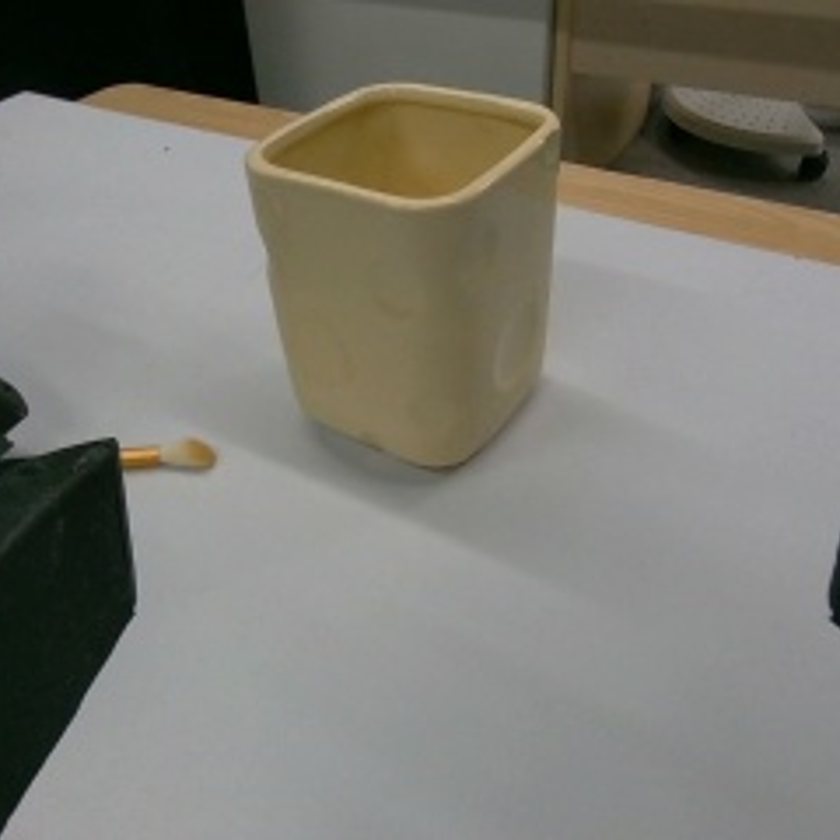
Question: How far is the cream square cup located at (435, 250) from me, looking through this camera? Answer in cm. Answer in a sentence.
Answer: In this image, the depth of the cream square cup located at (435, 250) is roughly 21.3 cm.

Question: Compared to 4.1 cm, is the cream square cup located at (435, 250) wider?
Answer: yep

Question: Guess the length of the cream square cup located at (435, 250). Answer in cm. Answer in a sentence.
Answer: Along its longest axis, the cream square cup located at (435, 250) measures 13.1 cm.

